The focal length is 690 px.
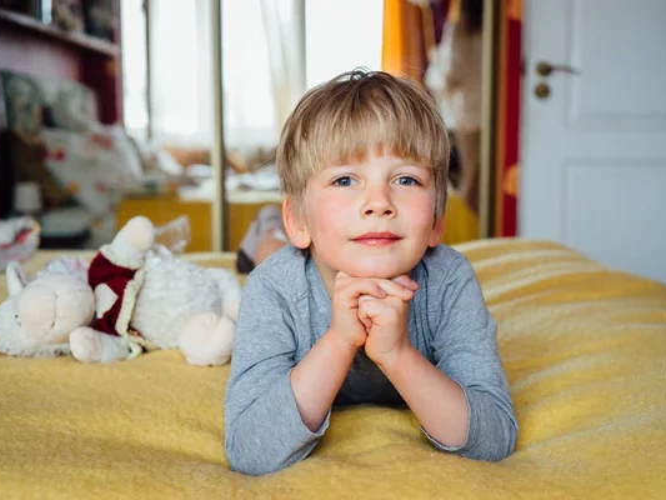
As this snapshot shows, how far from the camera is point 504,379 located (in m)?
0.84

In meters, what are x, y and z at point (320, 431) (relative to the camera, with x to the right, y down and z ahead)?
(-0.01, 0.20, 0.76)

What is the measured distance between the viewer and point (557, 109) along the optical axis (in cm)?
336

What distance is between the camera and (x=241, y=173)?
3.43 metres

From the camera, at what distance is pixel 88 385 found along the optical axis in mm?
976

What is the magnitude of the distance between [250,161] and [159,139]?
0.45 m

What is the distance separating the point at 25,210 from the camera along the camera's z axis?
317cm

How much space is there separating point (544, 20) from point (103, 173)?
222cm

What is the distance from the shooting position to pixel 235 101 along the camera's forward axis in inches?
130

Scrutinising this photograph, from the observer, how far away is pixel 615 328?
116 cm

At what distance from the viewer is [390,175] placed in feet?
2.56

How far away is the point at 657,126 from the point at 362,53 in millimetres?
1502

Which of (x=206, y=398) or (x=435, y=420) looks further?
(x=206, y=398)

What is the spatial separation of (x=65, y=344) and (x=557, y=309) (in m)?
0.89

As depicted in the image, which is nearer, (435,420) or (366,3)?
(435,420)

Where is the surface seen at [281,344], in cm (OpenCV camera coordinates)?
(-6, 12, 86)

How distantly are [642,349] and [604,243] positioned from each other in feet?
8.03

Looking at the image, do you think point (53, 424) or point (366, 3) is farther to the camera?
point (366, 3)

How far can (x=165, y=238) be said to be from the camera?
1384 mm

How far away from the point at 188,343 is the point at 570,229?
271cm

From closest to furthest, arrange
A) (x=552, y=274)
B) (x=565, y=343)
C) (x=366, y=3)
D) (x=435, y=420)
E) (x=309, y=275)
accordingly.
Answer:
1. (x=435, y=420)
2. (x=309, y=275)
3. (x=565, y=343)
4. (x=552, y=274)
5. (x=366, y=3)

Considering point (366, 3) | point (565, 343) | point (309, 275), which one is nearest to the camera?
point (309, 275)

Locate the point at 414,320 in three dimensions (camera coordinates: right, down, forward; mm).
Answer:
(108, 94, 914)
